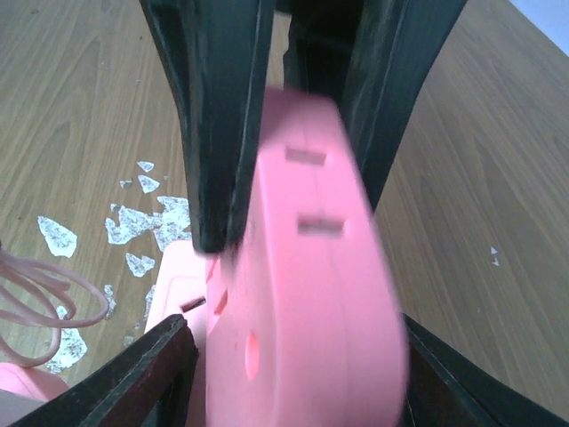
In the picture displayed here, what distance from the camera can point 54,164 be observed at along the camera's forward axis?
23.9 centimetres

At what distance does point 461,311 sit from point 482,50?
366 millimetres

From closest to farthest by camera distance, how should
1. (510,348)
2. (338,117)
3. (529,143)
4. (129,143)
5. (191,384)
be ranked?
1. (338,117)
2. (191,384)
3. (510,348)
4. (129,143)
5. (529,143)

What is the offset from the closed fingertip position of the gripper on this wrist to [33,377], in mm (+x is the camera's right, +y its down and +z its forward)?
(-88, 23, 24)

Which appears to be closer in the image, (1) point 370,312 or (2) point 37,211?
(1) point 370,312

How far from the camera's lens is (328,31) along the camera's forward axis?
8.9 cm

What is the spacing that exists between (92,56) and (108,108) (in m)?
0.079

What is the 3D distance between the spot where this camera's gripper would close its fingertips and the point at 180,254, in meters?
0.044

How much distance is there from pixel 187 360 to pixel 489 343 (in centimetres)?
19.0

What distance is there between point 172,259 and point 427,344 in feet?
0.260

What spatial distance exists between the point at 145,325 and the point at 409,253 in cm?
17.0

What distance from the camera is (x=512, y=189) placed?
0.288 metres

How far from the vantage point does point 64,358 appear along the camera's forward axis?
0.171 m

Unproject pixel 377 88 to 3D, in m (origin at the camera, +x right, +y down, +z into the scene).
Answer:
(0.015, -0.021, 0.057)

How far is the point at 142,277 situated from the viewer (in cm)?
20.1

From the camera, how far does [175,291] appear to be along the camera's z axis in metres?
0.107

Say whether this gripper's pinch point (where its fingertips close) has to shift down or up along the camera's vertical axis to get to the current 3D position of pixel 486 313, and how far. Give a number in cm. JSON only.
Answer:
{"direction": "down", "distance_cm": 2.9}

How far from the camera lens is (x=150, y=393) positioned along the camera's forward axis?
0.233 ft

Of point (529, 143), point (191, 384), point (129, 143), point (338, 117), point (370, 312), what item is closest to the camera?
point (370, 312)

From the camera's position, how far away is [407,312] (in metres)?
0.211

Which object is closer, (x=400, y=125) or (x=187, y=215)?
(x=400, y=125)

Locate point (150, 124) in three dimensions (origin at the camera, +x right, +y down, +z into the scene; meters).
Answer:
(-0.107, -0.072, 0.275)

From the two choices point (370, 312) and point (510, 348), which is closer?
point (370, 312)

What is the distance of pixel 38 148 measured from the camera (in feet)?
0.807

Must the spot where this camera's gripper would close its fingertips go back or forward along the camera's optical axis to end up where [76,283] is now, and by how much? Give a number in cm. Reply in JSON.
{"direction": "forward", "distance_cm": 9.5}

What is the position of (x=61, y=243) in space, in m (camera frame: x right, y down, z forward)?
(-0.134, 0.017, 0.206)
